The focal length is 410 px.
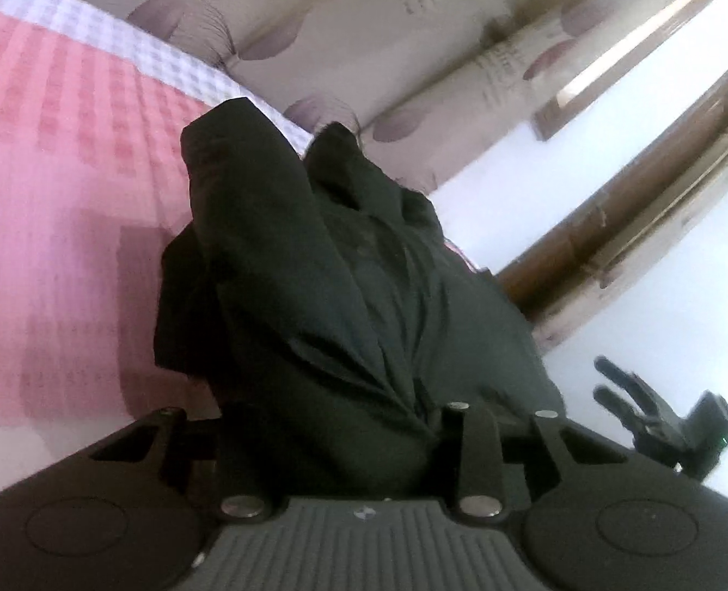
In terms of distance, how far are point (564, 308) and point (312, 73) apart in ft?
4.916

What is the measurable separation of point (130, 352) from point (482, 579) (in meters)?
0.146

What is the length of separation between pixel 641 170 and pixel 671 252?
66.0 centimetres

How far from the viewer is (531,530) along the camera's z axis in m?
0.051

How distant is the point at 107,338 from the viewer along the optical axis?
0.134 meters

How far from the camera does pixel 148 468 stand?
0.210 ft

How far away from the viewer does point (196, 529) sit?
5.1cm

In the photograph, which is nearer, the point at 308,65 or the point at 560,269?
the point at 308,65

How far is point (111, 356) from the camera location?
13.1 centimetres

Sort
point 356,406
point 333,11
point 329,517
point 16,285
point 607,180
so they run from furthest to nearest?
point 607,180
point 333,11
point 16,285
point 356,406
point 329,517

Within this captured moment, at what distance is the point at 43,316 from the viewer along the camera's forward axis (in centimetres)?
11.5

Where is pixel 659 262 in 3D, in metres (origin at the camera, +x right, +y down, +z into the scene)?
(1.428, -0.159, 1.567)

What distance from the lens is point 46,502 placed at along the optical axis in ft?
0.153

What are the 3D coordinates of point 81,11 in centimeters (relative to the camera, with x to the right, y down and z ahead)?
(-28.5, -28.6, 25.3)

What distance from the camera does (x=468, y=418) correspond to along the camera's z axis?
0.092m

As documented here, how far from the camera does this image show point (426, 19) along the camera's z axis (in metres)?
0.434

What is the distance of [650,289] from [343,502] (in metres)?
2.039

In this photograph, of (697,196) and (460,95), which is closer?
(460,95)

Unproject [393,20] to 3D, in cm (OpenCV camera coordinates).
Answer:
(3.7, -34.2, 41.8)

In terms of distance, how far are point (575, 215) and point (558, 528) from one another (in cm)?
136.1

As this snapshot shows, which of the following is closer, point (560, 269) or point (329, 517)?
point (329, 517)

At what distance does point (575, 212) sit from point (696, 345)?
0.951 meters

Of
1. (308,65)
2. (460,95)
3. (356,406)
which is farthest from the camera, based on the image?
(460,95)
